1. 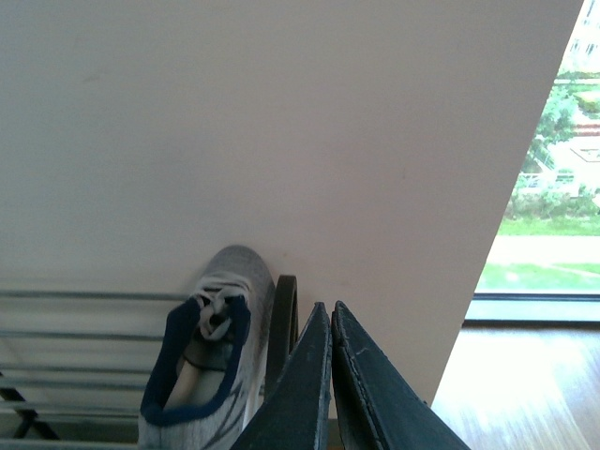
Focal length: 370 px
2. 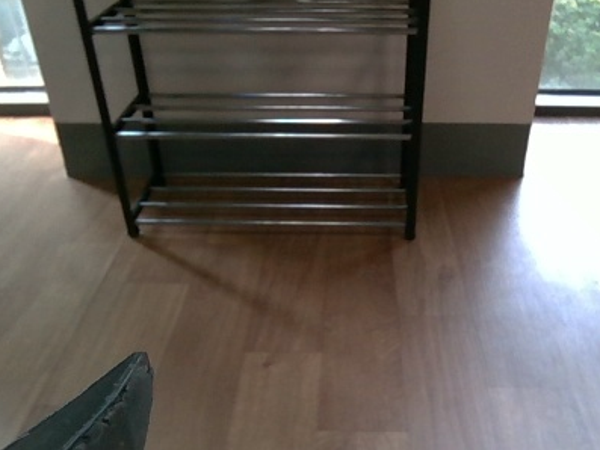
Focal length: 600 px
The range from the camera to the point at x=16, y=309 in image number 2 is 36.2 inches.
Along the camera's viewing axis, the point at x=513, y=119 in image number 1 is 13.6 inches out.
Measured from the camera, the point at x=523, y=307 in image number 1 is 45.3 inches away.
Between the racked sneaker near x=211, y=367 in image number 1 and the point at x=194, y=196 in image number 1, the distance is 7.1 inches.
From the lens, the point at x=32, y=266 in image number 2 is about 39.8 inches away.
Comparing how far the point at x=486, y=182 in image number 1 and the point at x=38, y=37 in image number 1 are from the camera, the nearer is the point at x=38, y=37 in image number 1.
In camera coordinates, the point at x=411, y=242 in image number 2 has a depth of 40.6 inches.
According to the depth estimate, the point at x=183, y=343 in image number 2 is 33.2 inches from the camera.
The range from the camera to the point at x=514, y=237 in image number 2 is 40.6 inches.
